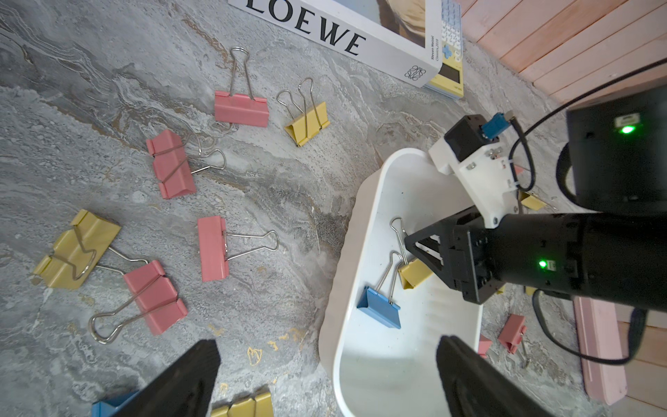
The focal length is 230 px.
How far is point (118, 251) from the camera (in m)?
0.190
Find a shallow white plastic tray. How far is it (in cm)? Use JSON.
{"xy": [378, 362], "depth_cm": 26.4}
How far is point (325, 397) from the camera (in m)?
0.238
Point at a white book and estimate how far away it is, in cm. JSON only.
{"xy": [387, 33], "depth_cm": 28.0}
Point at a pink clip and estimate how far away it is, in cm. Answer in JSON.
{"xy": [510, 337], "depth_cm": 34.1}
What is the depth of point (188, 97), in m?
0.224
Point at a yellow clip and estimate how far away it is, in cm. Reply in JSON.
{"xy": [82, 244], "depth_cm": 16.2}
